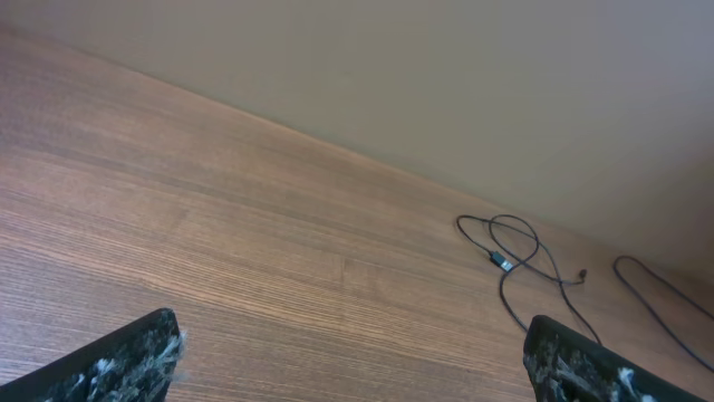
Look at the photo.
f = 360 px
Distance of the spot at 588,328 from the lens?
The camera is 471 mm from the spot at 588,328.
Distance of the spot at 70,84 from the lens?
The camera is 448 mm from the spot at 70,84.
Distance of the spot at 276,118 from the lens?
The camera is 604 mm from the spot at 276,118.
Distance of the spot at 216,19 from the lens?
The camera is 522 mm from the spot at 216,19.
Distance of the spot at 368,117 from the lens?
The camera is 610 mm from the spot at 368,117.
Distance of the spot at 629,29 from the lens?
The camera is 549 mm from the spot at 629,29.
